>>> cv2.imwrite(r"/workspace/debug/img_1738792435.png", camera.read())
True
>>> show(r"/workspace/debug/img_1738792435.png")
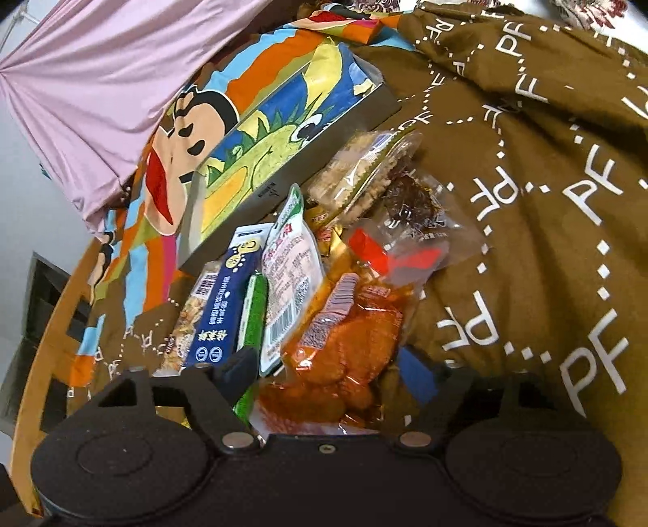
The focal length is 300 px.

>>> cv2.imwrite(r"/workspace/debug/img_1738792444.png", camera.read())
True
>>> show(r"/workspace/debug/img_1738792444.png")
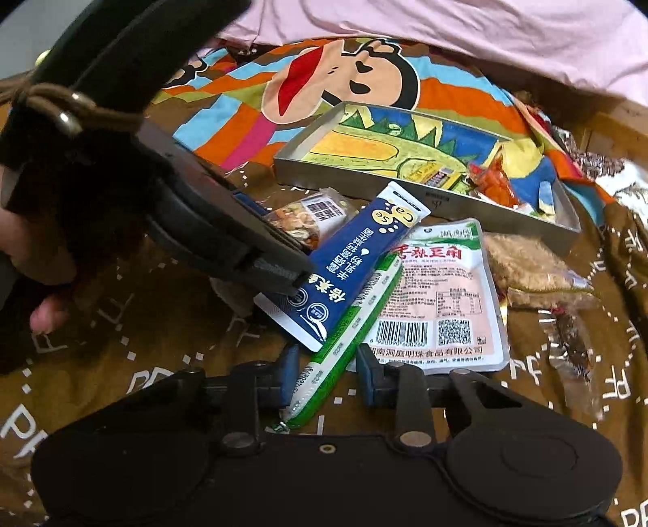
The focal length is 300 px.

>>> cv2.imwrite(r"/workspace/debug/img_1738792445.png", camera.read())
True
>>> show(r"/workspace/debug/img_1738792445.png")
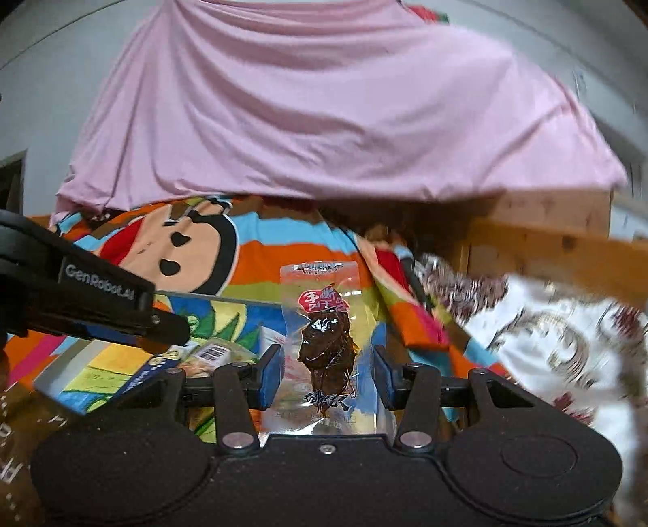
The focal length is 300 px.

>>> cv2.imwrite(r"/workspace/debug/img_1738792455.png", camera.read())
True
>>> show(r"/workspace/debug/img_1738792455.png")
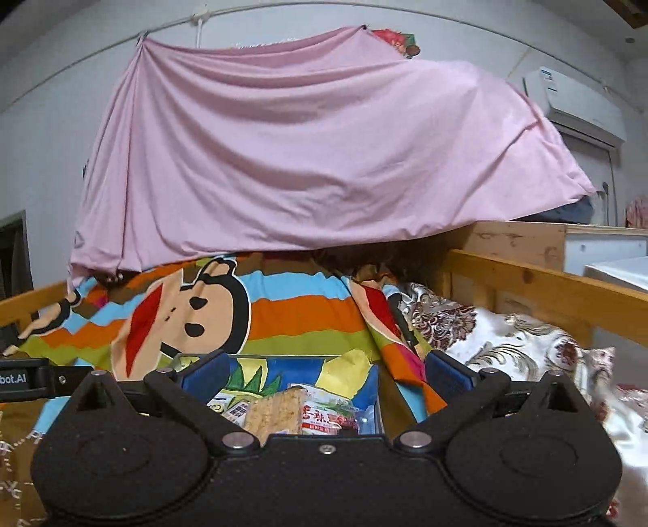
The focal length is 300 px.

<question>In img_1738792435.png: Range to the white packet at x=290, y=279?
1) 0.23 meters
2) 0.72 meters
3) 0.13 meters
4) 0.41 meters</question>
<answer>1</answer>
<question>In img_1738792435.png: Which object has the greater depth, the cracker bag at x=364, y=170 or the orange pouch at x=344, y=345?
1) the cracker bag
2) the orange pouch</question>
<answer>1</answer>
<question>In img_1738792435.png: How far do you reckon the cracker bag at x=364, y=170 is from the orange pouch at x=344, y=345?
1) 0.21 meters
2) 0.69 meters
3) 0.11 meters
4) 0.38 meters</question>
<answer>3</answer>
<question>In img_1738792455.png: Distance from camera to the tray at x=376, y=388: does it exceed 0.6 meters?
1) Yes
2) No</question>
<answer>2</answer>
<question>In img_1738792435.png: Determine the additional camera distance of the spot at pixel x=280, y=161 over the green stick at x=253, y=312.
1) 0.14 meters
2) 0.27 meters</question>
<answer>1</answer>
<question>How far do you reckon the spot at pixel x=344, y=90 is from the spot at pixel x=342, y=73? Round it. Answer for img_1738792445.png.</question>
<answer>0.06 meters</answer>
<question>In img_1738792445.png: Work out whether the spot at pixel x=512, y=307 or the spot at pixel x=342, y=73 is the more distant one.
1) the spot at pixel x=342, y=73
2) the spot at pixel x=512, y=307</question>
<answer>1</answer>
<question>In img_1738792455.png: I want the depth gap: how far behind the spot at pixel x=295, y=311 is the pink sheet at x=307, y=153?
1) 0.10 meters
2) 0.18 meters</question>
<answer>1</answer>
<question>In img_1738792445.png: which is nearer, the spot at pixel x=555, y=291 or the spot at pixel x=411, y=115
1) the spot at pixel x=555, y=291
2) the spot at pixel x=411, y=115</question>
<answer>1</answer>
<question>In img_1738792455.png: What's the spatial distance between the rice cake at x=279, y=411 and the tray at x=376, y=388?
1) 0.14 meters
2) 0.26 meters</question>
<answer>1</answer>
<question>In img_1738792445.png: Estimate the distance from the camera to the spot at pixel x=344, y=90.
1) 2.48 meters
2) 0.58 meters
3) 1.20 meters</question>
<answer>2</answer>
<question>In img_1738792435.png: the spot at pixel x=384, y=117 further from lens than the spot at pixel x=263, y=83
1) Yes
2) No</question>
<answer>2</answer>
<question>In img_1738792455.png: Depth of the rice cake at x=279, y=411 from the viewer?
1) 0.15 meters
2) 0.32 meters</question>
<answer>2</answer>
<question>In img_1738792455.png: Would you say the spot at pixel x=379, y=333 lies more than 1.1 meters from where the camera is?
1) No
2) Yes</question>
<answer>1</answer>
